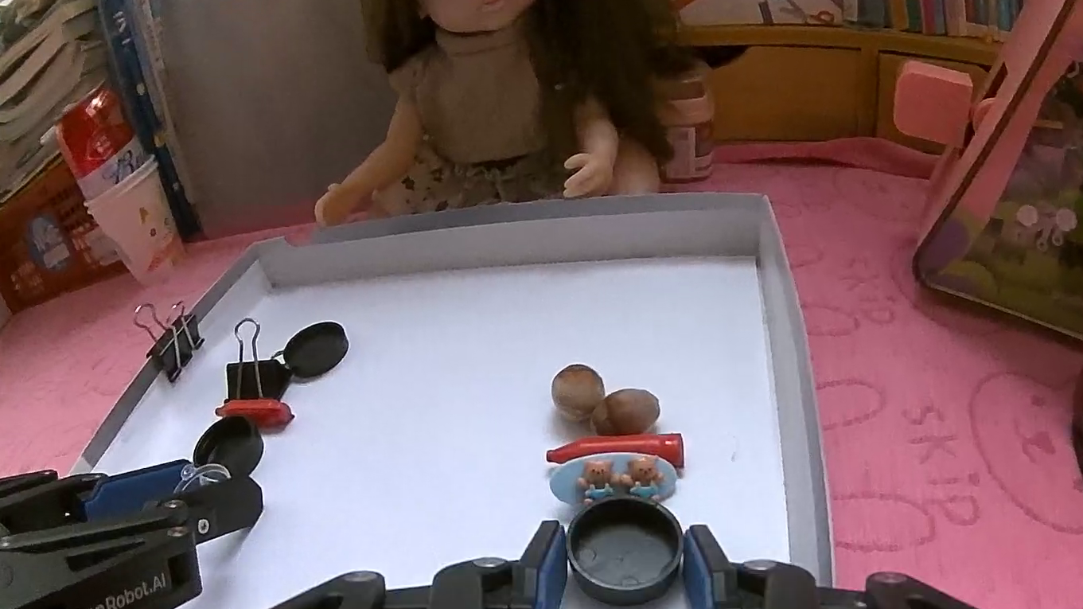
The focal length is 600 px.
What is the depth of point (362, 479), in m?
0.207
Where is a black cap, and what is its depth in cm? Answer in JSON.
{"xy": [625, 554], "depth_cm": 15.8}
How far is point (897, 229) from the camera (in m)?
0.294
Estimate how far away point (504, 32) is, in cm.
27.3
